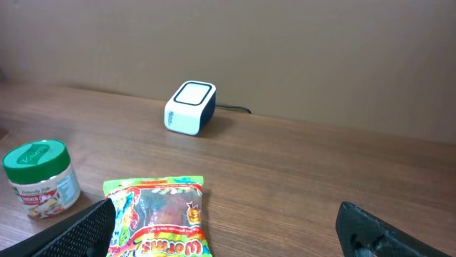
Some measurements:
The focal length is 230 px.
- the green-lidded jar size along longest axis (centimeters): 9.8
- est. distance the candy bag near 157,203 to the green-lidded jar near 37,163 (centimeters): 14.8
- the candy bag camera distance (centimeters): 28.7
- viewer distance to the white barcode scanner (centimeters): 50.3
